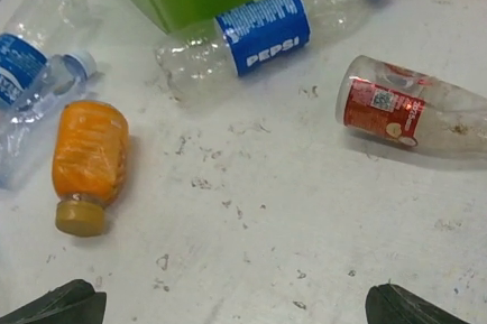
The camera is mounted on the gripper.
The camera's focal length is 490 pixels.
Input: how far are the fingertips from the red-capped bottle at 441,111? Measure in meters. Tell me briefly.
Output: approx 0.268 m
